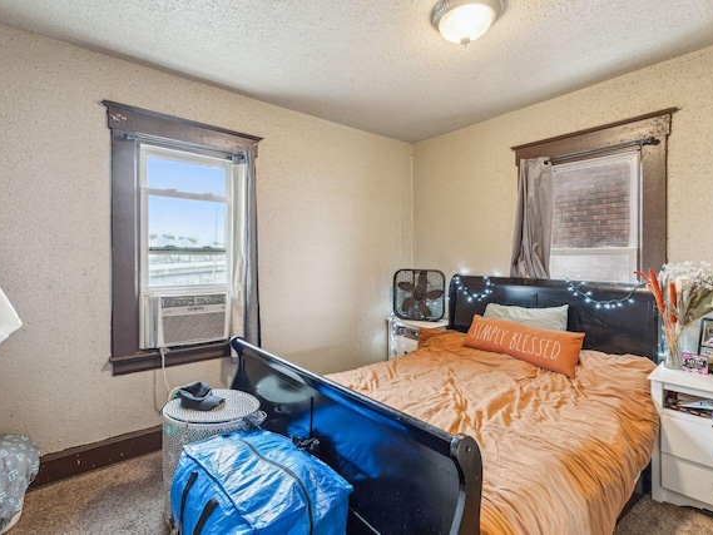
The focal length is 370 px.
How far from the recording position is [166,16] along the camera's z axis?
1.89 metres

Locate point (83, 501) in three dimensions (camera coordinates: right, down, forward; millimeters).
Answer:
(-1419, 1217, 1920)

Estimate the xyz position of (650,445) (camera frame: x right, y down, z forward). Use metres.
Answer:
(1.39, 0.84, 1.80)

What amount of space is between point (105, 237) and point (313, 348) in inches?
69.6

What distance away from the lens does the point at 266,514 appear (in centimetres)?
106

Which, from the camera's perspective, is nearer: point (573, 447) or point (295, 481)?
point (295, 481)

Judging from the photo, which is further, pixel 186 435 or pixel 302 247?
pixel 302 247

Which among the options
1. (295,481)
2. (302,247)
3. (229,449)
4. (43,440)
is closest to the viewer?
(295,481)

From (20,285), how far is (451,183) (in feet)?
10.8

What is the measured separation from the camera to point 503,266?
127 inches

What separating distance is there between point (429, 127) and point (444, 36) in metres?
1.49

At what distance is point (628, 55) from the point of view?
2.30 meters

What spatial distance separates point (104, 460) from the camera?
2232mm

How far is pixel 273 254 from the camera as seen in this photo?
2.98m

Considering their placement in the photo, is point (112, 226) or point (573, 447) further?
point (112, 226)

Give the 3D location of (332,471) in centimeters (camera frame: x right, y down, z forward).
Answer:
(-8, 71, 130)

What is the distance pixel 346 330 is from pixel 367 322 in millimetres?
260

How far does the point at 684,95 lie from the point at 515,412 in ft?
7.27

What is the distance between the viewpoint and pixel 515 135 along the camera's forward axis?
10.3ft

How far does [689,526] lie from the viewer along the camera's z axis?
5.86 feet

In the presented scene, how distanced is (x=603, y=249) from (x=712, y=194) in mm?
664

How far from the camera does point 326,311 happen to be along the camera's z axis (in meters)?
3.34

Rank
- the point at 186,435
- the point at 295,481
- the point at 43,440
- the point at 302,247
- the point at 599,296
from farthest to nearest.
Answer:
the point at 302,247 → the point at 599,296 → the point at 43,440 → the point at 186,435 → the point at 295,481
